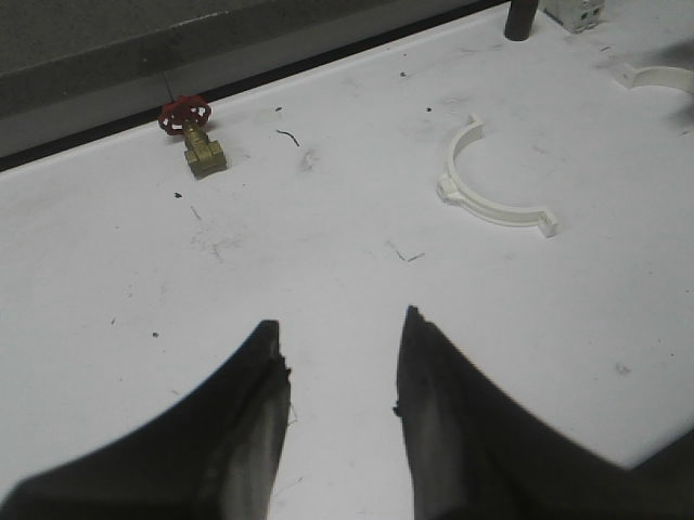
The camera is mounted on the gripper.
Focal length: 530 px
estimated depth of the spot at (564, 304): 418 mm
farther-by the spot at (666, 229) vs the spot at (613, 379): 78 mm
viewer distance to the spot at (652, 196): 481 mm
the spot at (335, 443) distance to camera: 362 mm
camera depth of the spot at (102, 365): 400 mm
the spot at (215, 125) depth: 555 mm
